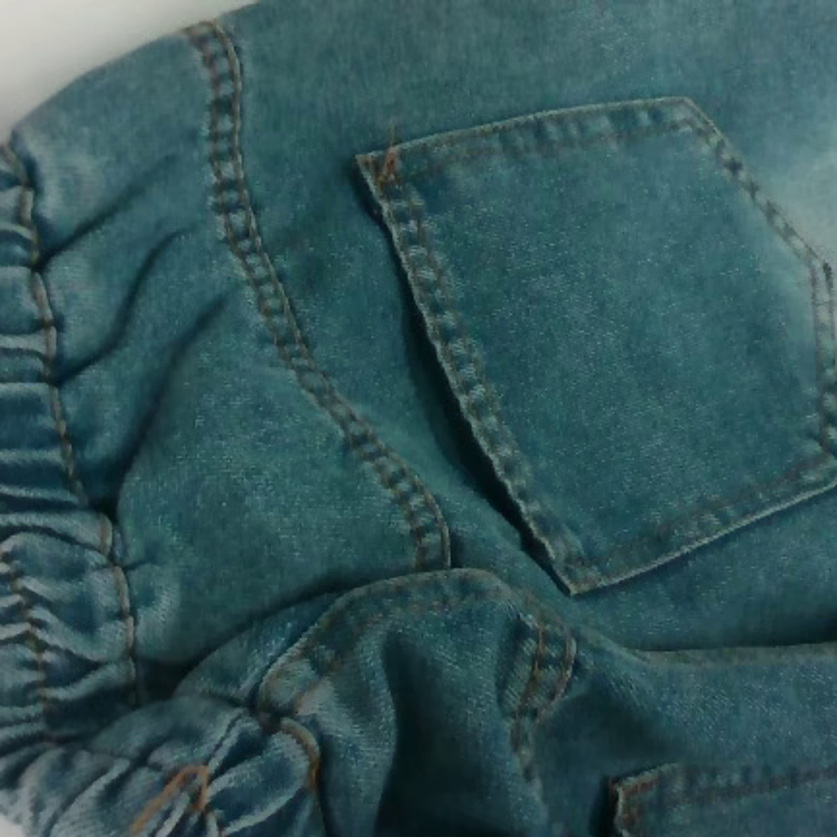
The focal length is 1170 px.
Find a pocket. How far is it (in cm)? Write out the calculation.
Position in the image: (625, 308)
Edge pixels: (548, 112), (726, 532)
Size in the image = sqrt((726 - 548)**2 + (532 - 112)**2) = 456 px
Real size ~ 11.7 cm
Distance = focal length * real size / size in the image = 1170 * 11.7 / 456 = 30.0 cm
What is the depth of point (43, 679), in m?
0.218
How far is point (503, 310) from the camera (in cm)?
28.6
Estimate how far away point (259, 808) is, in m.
0.210
